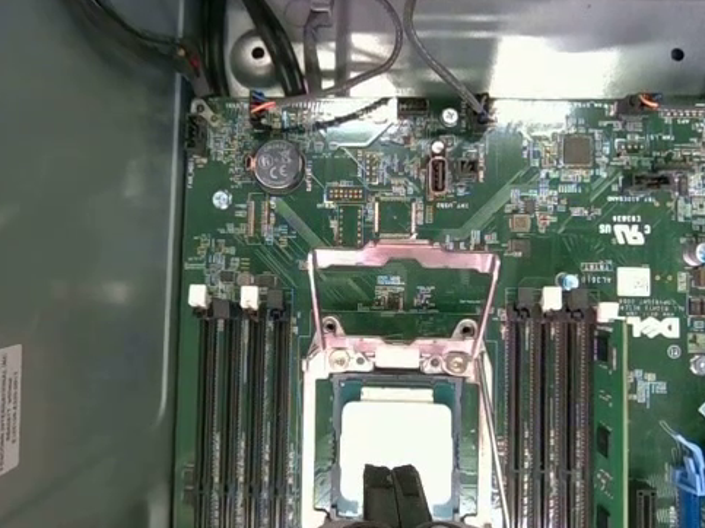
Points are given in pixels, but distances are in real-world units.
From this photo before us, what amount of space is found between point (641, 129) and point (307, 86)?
0.14 metres

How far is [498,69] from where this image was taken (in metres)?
0.25

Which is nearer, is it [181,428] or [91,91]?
[91,91]

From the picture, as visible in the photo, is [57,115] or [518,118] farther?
[518,118]

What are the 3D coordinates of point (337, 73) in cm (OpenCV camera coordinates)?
(-0.7, -8.6, 25.8)

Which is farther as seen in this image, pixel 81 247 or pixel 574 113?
pixel 574 113

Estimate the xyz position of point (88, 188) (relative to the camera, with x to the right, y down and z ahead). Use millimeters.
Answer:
(-79, -23, 173)

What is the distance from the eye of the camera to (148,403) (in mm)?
220

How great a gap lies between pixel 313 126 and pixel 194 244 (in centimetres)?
7.0

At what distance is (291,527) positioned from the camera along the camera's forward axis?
0.23 metres

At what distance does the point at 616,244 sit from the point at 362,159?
109mm

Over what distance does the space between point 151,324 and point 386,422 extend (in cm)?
9.8

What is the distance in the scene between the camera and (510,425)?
0.754 ft

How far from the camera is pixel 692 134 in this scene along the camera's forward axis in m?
0.23

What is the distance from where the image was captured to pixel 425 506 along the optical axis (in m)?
0.13

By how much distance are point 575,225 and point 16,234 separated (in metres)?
0.20

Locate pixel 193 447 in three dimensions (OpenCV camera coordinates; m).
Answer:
(-0.065, 0.075, 0.240)

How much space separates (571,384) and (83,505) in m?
0.18

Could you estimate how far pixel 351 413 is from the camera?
0.23 m

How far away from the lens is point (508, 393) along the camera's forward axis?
0.23 metres

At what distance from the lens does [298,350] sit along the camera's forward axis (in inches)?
9.34
